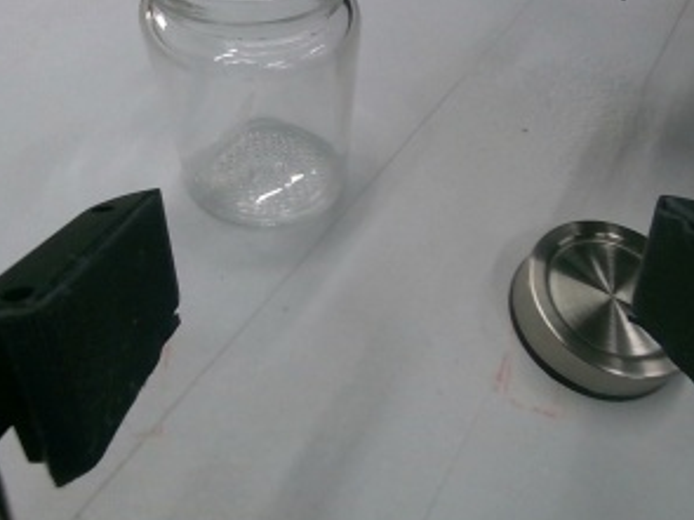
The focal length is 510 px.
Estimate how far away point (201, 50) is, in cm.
16.7
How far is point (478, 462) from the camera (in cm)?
17.7
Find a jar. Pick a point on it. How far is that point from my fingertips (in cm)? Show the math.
Where the fingertips would meet: at (396, 241), depth ~ 10.8 cm
Jar: at (250, 41), depth ~ 16.3 cm
Forward = object depth - fingertip depth = 16.3 - 10.8 = 5.5 cm
Right of the fingertips ~ -4.4 cm
Down from the fingertips ~ -6.7 cm
Total distance = sqrt(forward**2 + right**2 + down**2) = sqrt(5.5**2 + (-4.4)**2 + (-6.7)**2) = 9.7 cm
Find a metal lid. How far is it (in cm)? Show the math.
Pixel: (586, 342)
Opposite edges: (564, 224), (608, 395)
Apparent span = sqrt((608 - 564)**2 + (395 - 224)**2) = 177 px
True span ~ 7.0 cm
Depth = focal length * true span / apparent span = 510 * 7.0 / 177 = 20.2 cm
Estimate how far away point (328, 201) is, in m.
0.23
